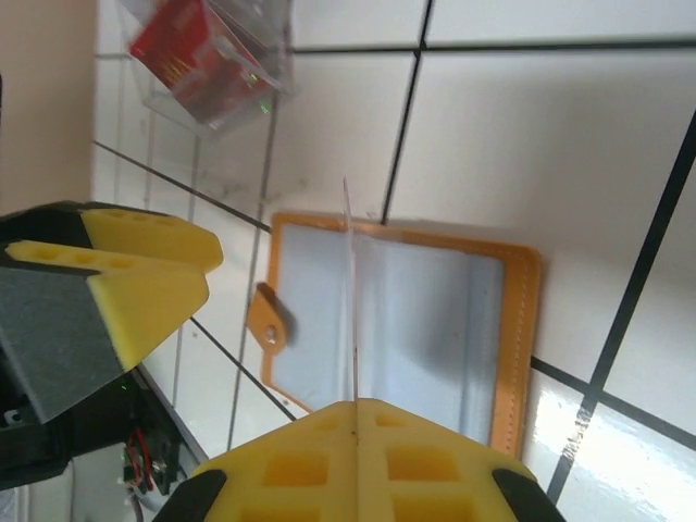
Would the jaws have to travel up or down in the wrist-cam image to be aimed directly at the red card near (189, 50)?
up
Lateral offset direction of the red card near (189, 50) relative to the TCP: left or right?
left
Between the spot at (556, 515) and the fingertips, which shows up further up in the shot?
the fingertips
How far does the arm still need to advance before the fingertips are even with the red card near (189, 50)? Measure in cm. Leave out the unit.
19.5
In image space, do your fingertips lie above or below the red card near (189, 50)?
below
